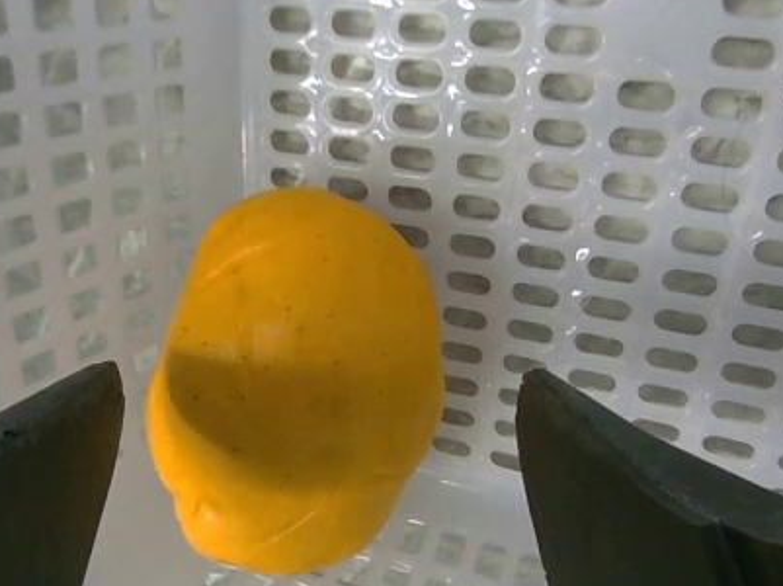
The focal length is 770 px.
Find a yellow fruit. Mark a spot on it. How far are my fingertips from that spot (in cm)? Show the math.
Where the fingertips would meet: at (313, 384), depth ≈ 14.9 cm
Yellow fruit: at (297, 381), depth ≈ 14.4 cm
Ahead = object depth − fingertip depth = 14.4 − 14.9 = -0.5 cm
Right of the fingertips ≈ -0.3 cm
Down from the fingertips ≈ -0.1 cm
Total distance = √(ahead² + right² + down²) = √((-0.5)² + (-0.3)² + (-0.1)²) = 0.6 cm
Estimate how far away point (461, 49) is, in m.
0.163
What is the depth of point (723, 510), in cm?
7.9
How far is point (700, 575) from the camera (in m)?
0.071
